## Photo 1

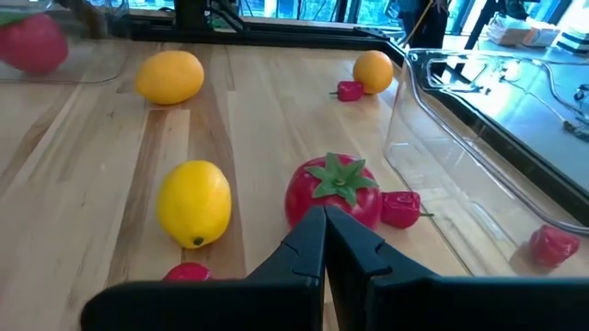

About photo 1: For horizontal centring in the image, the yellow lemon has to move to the right.
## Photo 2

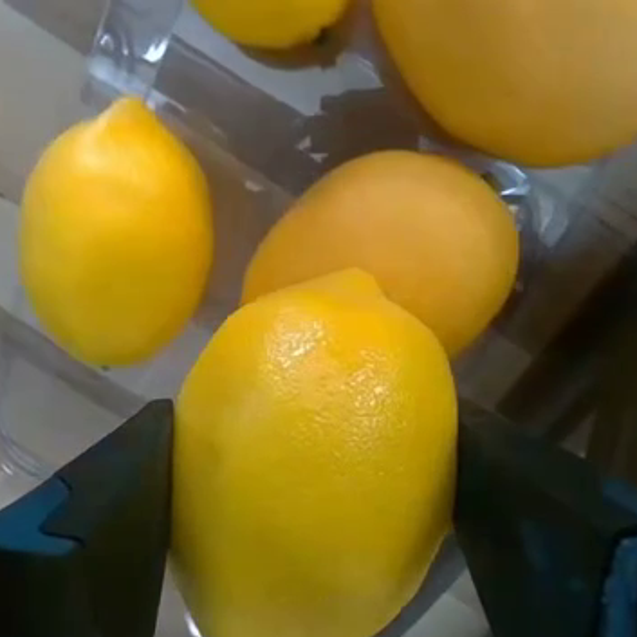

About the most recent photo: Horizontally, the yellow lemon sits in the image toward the left.
